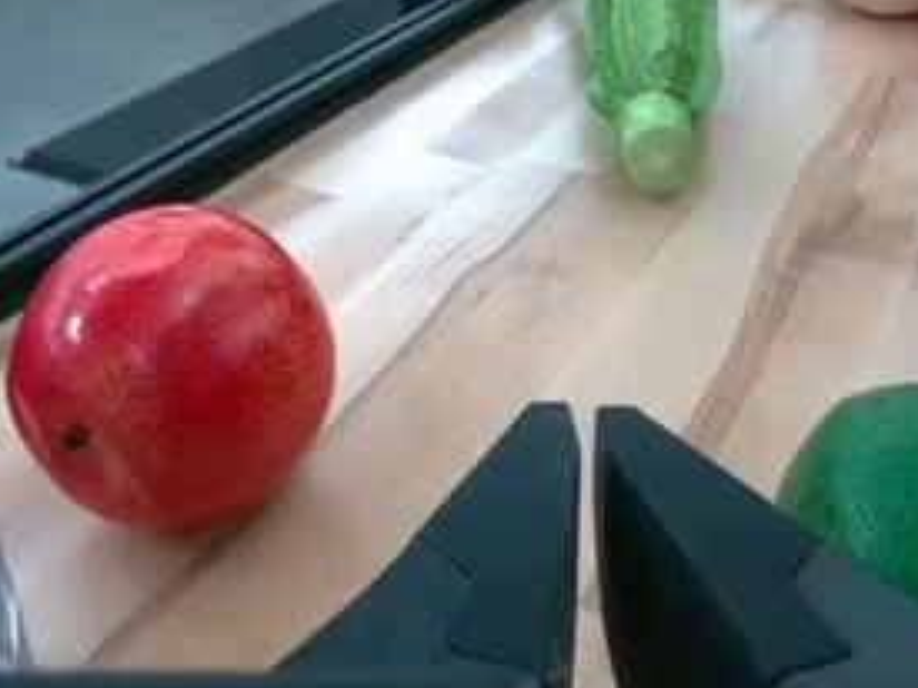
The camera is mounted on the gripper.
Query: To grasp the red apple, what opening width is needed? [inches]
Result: Roughly 3.1 inches
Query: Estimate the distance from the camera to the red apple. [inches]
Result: Roughly 10.0 inches
